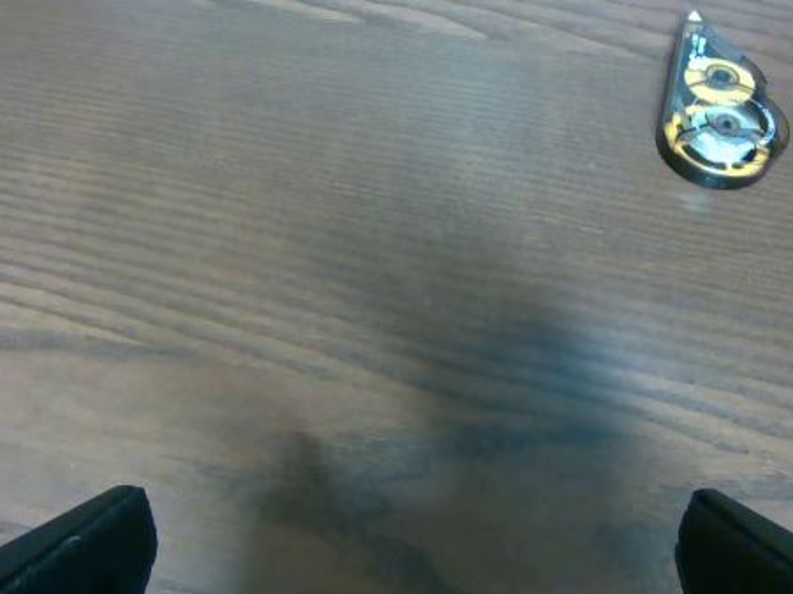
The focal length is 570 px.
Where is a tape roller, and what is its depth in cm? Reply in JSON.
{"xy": [721, 139], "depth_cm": 22.3}
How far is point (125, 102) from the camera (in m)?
0.249
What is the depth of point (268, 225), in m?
0.218
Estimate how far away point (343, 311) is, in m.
0.201
